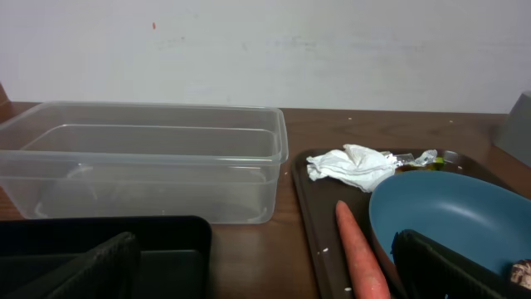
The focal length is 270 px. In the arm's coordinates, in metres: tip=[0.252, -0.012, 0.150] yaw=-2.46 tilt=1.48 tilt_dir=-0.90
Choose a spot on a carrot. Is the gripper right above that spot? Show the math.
Carrot: pixel (367, 278)
Going straight down, the gripper lands: below the picture
Error right in the picture ~ 0.095 m
Error up in the picture ~ 0.076 m
Picture right, in the arm's axes = (cos(yaw), sin(yaw)) = (cos(-2.46), sin(-2.46)) = (-0.777, -0.630)
Picture up, in the arm's axes = (-sin(yaw), cos(yaw)) = (0.630, -0.777)
Move = error right * picture right + error up * picture up = 0.095 * (-0.777, -0.630) + 0.076 * (0.630, -0.777) = (-0.026, -0.119) m
Target = tip + move = (0.252, -0.012) + (-0.026, -0.119) = (0.226, -0.131) m
Distance to move = sqrt((-0.026)**2 + (-0.119)**2) = 0.122 m
Lined up (within 0.02 m)? 0.122 >= 0.02, so no
